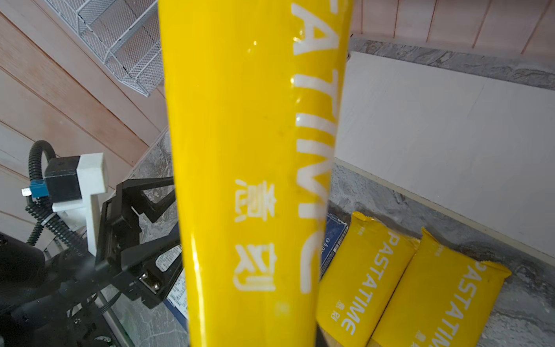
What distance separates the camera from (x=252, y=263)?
64 mm

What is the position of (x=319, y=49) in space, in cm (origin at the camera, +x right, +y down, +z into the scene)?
(0.9, -2.7, 6.0)

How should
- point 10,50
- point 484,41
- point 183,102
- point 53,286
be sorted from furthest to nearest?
point 484,41 > point 10,50 > point 53,286 > point 183,102

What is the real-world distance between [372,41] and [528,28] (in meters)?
0.250

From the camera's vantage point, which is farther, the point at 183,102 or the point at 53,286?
the point at 53,286

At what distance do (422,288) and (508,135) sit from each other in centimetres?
20.8

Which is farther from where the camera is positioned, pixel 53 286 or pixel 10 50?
pixel 10 50

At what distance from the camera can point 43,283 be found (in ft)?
0.786

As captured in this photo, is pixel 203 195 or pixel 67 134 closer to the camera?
pixel 203 195

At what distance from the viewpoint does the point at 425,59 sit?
52.6 centimetres

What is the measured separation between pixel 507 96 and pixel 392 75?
0.481 ft

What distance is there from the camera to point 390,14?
0.564 metres

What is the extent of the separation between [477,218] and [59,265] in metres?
0.451

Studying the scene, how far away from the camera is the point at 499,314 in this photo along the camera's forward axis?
337 millimetres

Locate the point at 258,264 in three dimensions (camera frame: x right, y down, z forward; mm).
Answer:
(-5, 20, 64)

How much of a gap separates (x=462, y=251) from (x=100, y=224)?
439 millimetres

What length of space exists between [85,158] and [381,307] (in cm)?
26.0

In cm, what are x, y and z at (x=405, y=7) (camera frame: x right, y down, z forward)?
(25.6, -31.3, 53.9)

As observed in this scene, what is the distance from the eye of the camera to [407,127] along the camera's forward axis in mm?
397

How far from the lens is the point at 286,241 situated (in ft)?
0.212

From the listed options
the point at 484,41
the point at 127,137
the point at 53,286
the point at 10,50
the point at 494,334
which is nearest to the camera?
the point at 53,286

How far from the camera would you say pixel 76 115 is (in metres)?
0.523

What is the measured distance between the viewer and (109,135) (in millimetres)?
592
